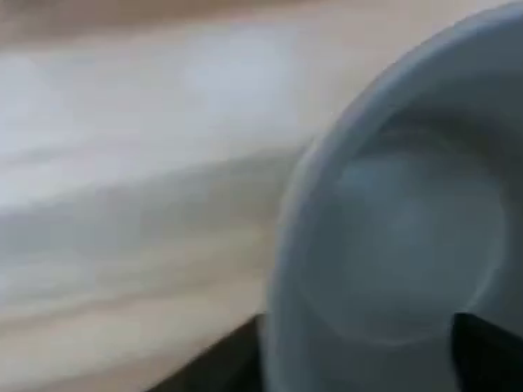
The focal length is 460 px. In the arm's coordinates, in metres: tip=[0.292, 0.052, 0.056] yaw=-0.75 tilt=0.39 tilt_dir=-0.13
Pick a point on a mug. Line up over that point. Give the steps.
Mug: pixel (434, 223)
Spot straight below the gripper: (331, 311)
Offset right in the picture ≈ 0.031 m
Offset up in the picture ≈ 0.024 m
Picture right, in the arm's axes = (cos(yaw), sin(yaw)) = (cos(-0.75), sin(-0.75)) = (0.732, -0.682)
Picture up, in the arm's axes = (-sin(yaw), cos(yaw)) = (0.682, 0.732)
Move = offset right × picture right + offset up × picture up = 0.031 × (0.732, -0.682) + 0.024 × (0.682, 0.732) = (0.039, -0.004) m
New position = tip + move = (0.292, 0.052) + (0.039, -0.004) = (0.331, 0.048) m
Length of the move = √(0.039² + (-0.004)²) = 0.039 m
Lined up before the move (within 0.02 m)? 0.039 ≥ 0.02, so no
